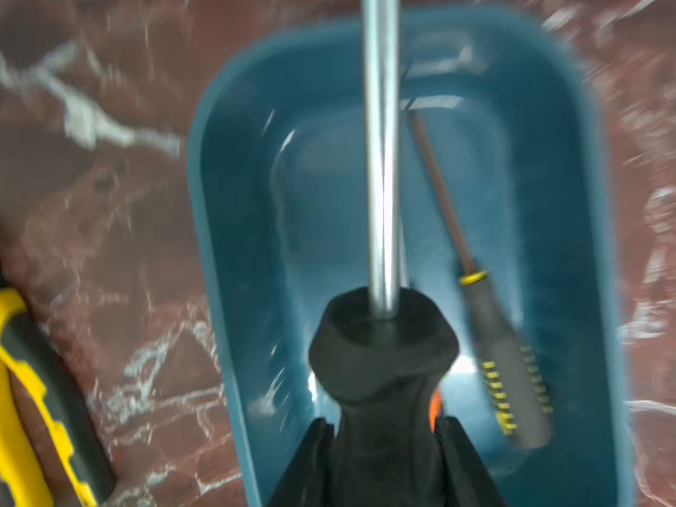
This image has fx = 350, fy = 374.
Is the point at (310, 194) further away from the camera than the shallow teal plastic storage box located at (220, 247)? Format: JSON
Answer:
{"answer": true}
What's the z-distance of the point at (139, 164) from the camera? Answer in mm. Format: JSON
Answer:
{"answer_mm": 212}
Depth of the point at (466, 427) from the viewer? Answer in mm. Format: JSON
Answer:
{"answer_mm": 207}
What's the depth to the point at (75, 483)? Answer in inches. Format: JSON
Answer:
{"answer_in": 8.7}
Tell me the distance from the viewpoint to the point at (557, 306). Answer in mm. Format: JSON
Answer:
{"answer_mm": 171}
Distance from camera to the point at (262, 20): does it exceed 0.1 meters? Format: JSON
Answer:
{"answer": true}
